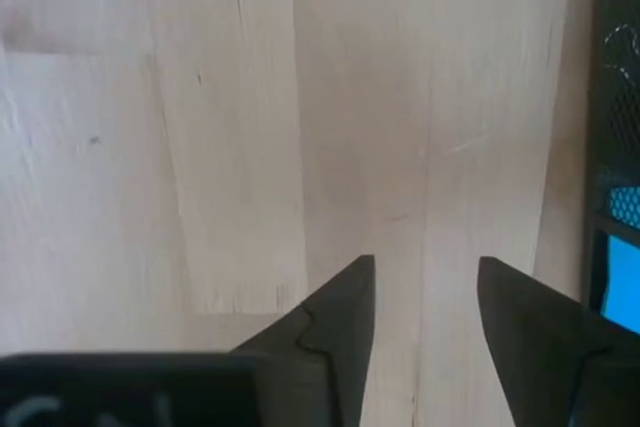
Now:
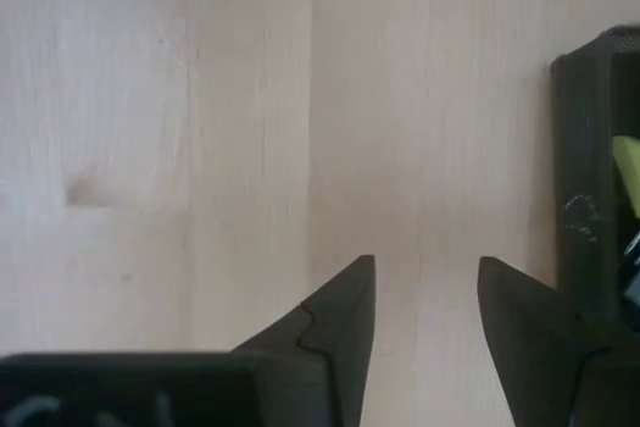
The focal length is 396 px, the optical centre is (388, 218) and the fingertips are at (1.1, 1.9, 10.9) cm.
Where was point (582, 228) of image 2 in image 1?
[622, 69]
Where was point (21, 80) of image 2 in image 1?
out of view
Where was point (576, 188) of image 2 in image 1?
[617, 18]
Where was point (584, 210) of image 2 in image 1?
[626, 47]
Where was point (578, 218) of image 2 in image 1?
[618, 58]
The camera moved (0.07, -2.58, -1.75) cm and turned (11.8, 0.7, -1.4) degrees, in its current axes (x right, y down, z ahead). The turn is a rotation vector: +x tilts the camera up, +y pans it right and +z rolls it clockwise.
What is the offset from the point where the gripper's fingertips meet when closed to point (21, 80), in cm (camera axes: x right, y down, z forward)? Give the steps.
Same point in image 1: out of view, so can't triangulate
Depth by eye ~ 14.6 cm
Right of the camera ~ -13.7 cm
Down from the camera ~ -5.2 cm
Offset = (right, down, depth) - fingertips = (-13.7, -5.2, 14.6) - (1.1, 1.9, 10.9) = (-14.8, -7.1, 3.7) cm
Between the fingers? no
